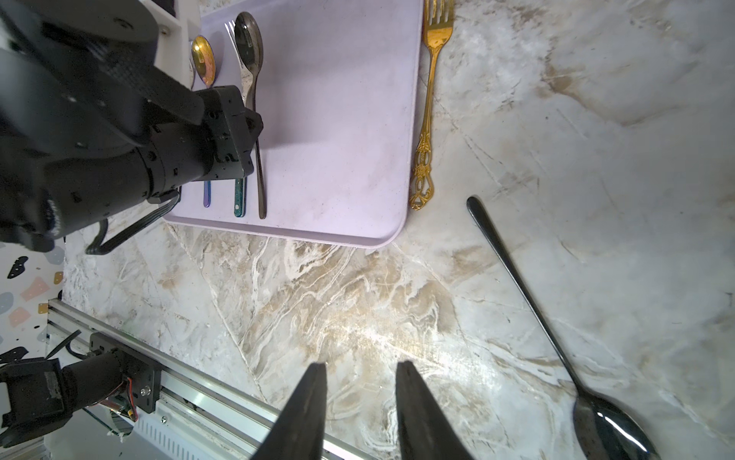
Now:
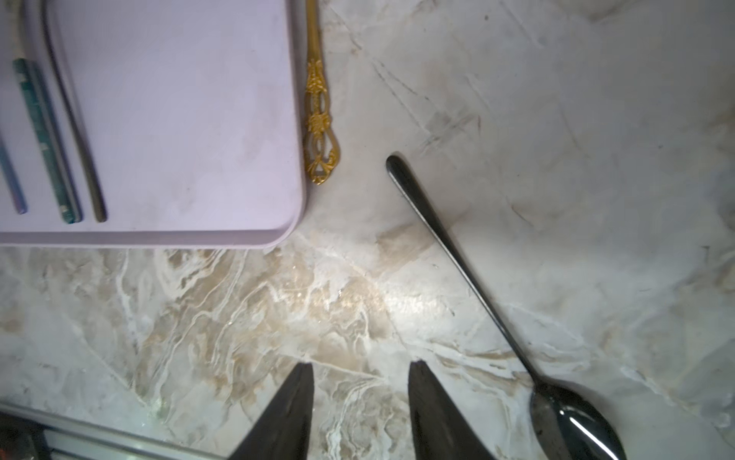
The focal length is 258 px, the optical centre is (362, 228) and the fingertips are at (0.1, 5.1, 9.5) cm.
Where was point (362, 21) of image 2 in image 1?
[461, 113]
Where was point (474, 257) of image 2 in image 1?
[529, 277]
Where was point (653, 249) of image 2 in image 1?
[682, 290]
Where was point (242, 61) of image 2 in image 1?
[376, 129]
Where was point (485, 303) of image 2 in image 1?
[537, 315]
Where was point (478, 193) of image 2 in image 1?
[535, 230]
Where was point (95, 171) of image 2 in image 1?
[265, 185]
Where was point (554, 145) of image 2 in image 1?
[596, 203]
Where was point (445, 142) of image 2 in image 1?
[512, 192]
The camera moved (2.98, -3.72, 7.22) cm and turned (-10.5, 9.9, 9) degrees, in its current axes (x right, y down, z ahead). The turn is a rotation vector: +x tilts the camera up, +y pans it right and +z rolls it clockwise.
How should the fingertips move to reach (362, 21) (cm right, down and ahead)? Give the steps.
In image 1: (461, 113)
Lens distortion: small
With the camera's turn undone = (461, 113) rotated by (10.5, -9.9, -9) degrees = (397, 46)
Shift in x = 397 − 362 = 35 px
Pixels from centre = 397 − 362 = 35 px
Depth = (focal length × move right − pixels from centre × move ahead) ÷ shift = (258 × 2.98 − 35 × 7.22) ÷ 35 = (768.84 − 252.7) ÷ 35 = 516.14 ÷ 35 = 14.7 cm
Right of the camera ≈ 0.0 cm
Down from the camera ≈ -11.0 cm
From the fingertips = (right, down, depth) − fingertips = (0.0, -11.0, 14.7) − (0.1, 5.1, 9.5) = (-0.1, -16.1, 5.2) cm
Between the fingers? no
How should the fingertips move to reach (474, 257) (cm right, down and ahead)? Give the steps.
In image 1: (529, 277)
Lens distortion: small
With the camera's turn undone = (529, 277) rotated by (10.5, -9.9, -9) degrees = (472, 206)
Shift in y = 206 − 257 = -51 px
Pixels from centre = 206 − 228 = -22 px
Depth = (focal length × move down − pixels from centre × move ahead) ÷ shift = (258 × (-3.72) − (-22) × 7.22) ÷ (-51) = (-959.76 − (-158.84)) ÷ (-51) = -800.92 ÷ (-51) = 15.7 cm
Right of the camera = (x − centre x) × depth ÷ focal length = (474 − 362) × 15.7 ÷ 258 = 6.8 cm
Down from the camera = (y − centre y) × depth ÷ focal length = (257 − 228) × 15.7 ÷ 258 = 1.8 cm
From the fingertips = (right, down, depth) − fingertips = (6.8, 1.8, 15.7) − (0.1, 5.1, 9.5) = (6.7, -3.3, 6.2) cm
Between the fingers? no
